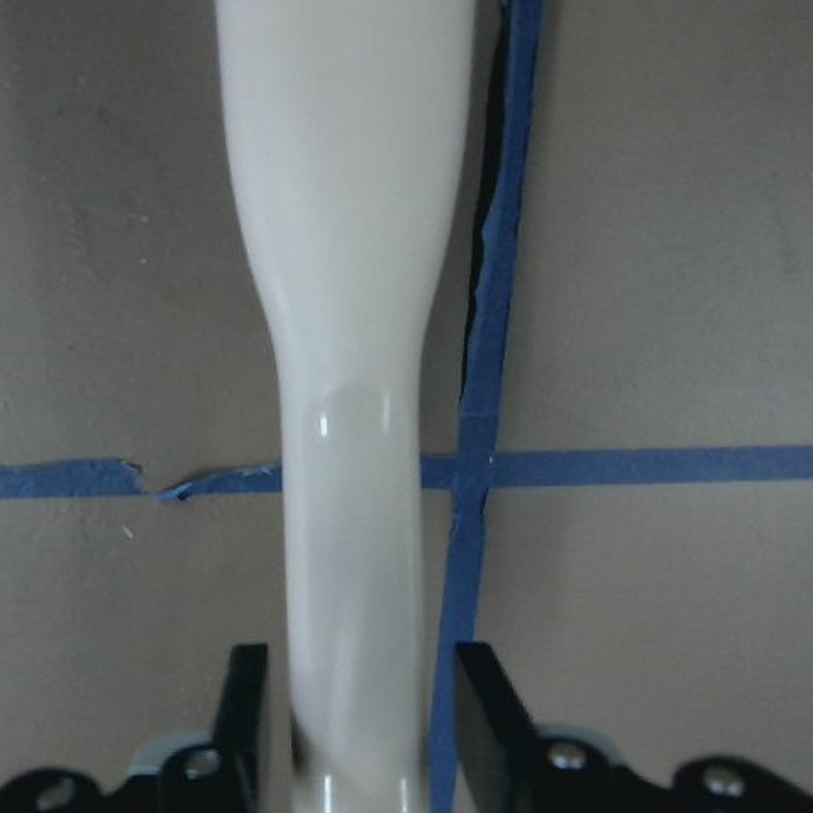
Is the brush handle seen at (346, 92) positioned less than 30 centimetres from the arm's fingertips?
yes
